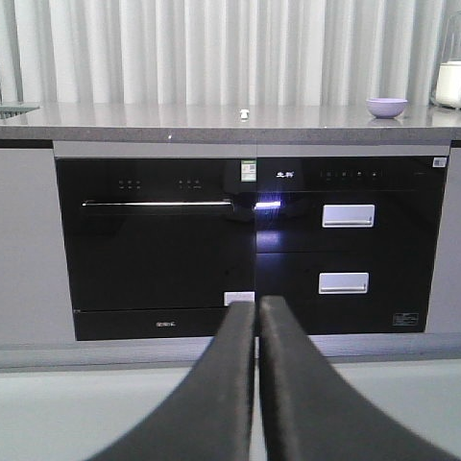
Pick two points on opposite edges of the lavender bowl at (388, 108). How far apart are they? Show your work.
Actual size ≈ 11.4 cm
Edges: (368, 108), (404, 108)
Size in the image = 404 - 368 = 36 px
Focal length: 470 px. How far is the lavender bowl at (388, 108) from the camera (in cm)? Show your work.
Depth = focal length * actual size / size in the image = 470 * 11.4 / 36 = 148.8 cm
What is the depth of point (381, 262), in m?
1.544
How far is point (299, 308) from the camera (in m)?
1.585
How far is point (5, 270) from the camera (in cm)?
148.2
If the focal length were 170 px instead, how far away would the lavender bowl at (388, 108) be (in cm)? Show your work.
Depth = focal length * actual size / size in the image = 170 * 11.4 / 36 = 53.8 cm
